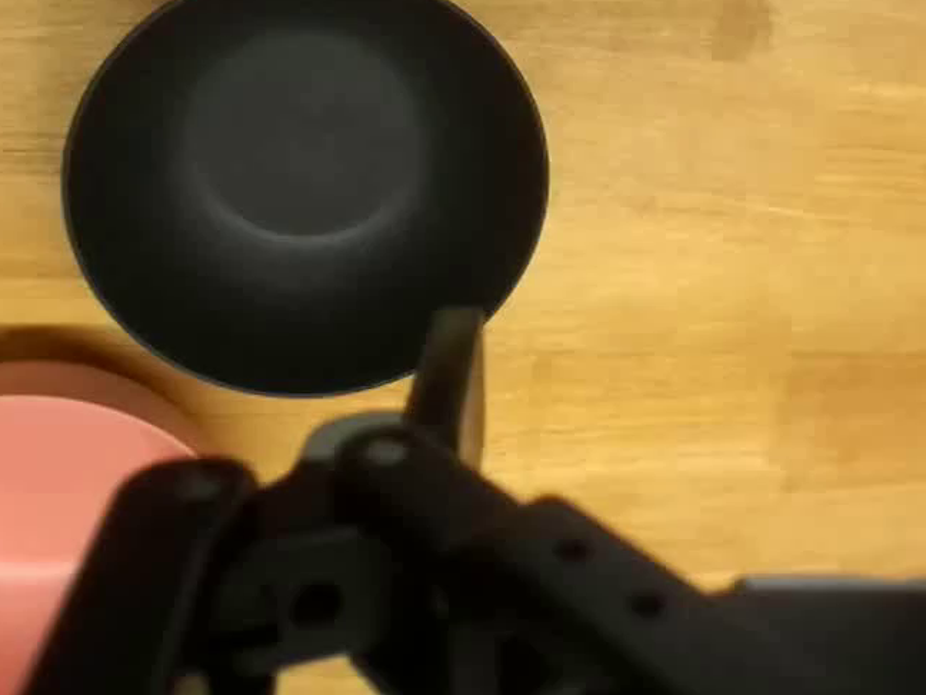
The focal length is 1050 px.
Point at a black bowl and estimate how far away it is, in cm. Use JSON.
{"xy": [306, 170], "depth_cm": 43.5}
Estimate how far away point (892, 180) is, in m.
0.530
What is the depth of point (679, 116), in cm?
48.0
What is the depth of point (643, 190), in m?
0.492
